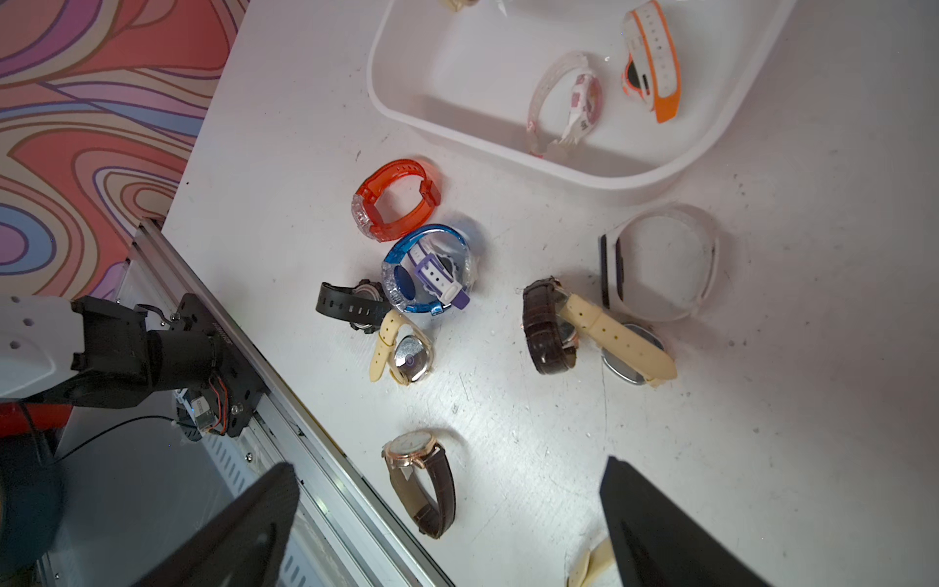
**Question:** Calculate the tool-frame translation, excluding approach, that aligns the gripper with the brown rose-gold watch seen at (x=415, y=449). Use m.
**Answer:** To line the gripper up with the brown rose-gold watch seen at (x=415, y=449) in its own frame, it should move 0.031 metres left and 0.119 metres down.

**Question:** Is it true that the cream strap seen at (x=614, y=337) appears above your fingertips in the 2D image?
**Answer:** Yes.

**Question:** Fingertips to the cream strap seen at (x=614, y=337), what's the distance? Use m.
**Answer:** The cream strap seen at (x=614, y=337) is 0.126 metres away.

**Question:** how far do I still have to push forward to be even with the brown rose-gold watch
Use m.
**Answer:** Roughly 0.108 metres ahead of the tips.

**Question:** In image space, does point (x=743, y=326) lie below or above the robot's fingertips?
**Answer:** In the photo, point (x=743, y=326) is above the robot's fingertips.

